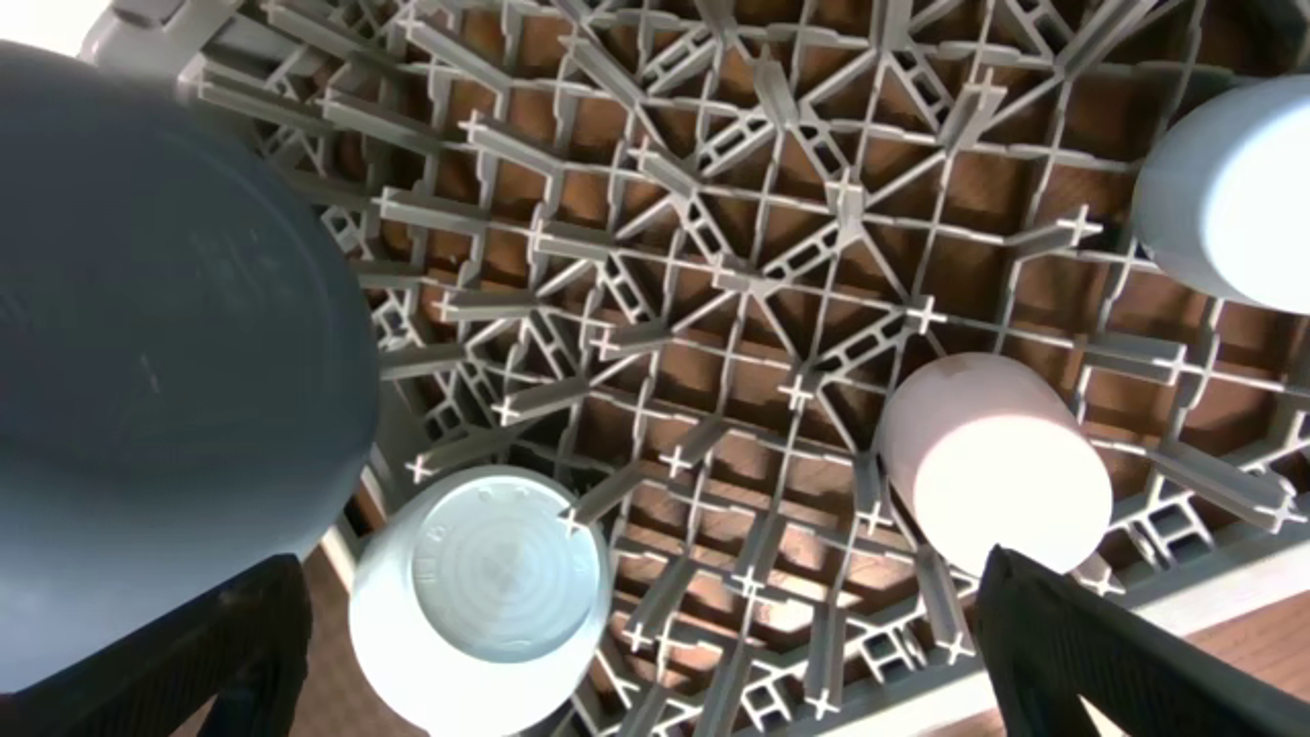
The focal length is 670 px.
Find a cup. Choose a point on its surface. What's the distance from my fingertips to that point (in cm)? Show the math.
Where the fingertips would meet: at (647, 609), depth ≈ 9.5 cm
Cup: at (997, 478), depth ≈ 20.8 cm
Ahead = object depth - fingertip depth = 20.8 - 9.5 = 11.3 cm
Right of the fingertips ≈ 11.0 cm
Down from the fingertips ≈ 0.1 cm
Total distance = sqrt(ahead^2 + right^2 + down^2) = sqrt(11.3^2 + 11.0^2 + 0.1^2) = 15.8 cm
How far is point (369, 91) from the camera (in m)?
0.380
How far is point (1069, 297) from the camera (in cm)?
29.0
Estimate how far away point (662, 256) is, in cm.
32.9
